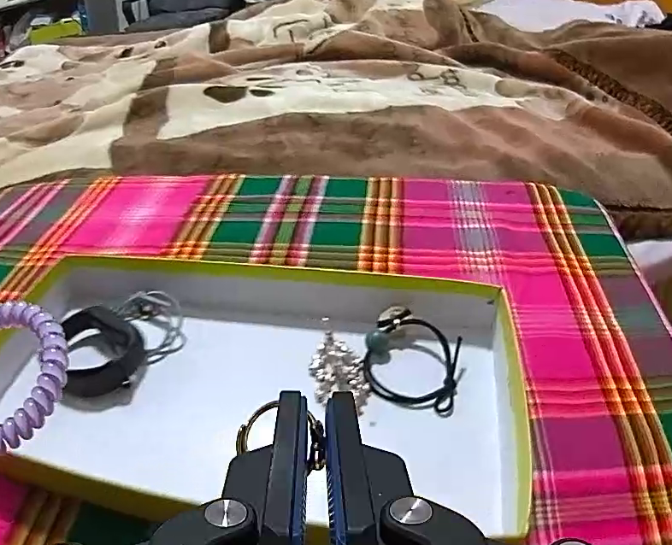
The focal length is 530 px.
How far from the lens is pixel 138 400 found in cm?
25.8

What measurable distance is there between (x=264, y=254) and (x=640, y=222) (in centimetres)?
48.9

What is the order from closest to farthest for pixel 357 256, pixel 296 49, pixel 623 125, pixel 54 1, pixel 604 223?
1. pixel 357 256
2. pixel 604 223
3. pixel 623 125
4. pixel 296 49
5. pixel 54 1

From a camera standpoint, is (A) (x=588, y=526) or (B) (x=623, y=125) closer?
(A) (x=588, y=526)

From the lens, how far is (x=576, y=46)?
2.848 feet

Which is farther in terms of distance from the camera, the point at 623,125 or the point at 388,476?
the point at 623,125

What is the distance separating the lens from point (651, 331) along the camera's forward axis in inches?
11.50

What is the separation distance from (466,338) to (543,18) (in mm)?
1372

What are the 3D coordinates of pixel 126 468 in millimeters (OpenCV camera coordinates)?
(-98, 93, 222)

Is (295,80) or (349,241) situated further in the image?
(295,80)

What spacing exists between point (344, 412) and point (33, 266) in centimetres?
35.2

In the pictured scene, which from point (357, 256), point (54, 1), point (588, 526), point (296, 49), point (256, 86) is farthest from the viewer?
point (54, 1)

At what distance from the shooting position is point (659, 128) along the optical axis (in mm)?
662

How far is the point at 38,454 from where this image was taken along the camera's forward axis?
22.5 cm

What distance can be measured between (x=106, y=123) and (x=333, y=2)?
82.0 cm

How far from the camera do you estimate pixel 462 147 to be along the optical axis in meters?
0.666

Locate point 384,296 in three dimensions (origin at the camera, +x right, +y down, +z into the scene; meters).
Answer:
(0.027, 0.014, 0.295)

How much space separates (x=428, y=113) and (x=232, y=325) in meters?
0.567

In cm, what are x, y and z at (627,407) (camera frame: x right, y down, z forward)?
(15.8, 7.2, 24.6)

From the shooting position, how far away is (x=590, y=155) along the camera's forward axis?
2.075 feet

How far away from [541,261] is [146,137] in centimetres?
59.9

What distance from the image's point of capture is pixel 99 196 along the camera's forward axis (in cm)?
45.7

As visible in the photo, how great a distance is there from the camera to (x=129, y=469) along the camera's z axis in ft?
0.729
